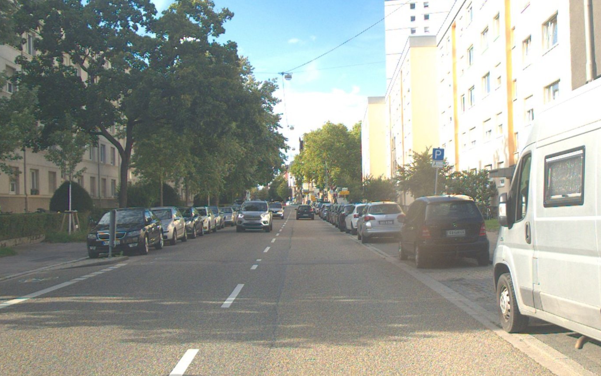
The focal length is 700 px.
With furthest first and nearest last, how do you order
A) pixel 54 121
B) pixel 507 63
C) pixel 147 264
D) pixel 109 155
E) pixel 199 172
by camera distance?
1. pixel 109 155
2. pixel 199 172
3. pixel 507 63
4. pixel 54 121
5. pixel 147 264

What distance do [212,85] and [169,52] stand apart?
4134 millimetres

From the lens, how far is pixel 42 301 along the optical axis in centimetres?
1133

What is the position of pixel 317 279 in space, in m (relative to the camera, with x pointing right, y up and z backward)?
(0.35, -1.78, -14.29)

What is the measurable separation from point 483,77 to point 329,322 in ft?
128

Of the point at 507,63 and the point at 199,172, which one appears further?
the point at 199,172

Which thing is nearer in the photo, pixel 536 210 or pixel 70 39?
pixel 536 210

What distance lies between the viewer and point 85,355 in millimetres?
7265

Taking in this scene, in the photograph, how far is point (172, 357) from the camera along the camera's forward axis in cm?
707

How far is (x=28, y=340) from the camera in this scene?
7.95 metres

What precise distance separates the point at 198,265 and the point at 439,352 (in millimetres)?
11153

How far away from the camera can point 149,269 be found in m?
16.5

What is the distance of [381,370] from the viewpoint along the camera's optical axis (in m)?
6.45

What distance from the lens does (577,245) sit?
19.8 ft

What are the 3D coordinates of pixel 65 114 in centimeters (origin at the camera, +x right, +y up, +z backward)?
(-1221, 364, -3732)

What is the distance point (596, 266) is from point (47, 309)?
304 inches

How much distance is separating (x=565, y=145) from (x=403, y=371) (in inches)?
97.2

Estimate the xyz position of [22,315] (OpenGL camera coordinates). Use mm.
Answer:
(-3751, -1639, -9678)

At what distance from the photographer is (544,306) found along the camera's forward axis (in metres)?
6.93

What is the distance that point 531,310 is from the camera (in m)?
7.43

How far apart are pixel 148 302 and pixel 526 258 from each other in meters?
6.09

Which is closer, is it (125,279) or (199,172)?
(125,279)

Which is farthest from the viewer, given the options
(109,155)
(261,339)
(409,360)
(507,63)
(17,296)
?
(109,155)
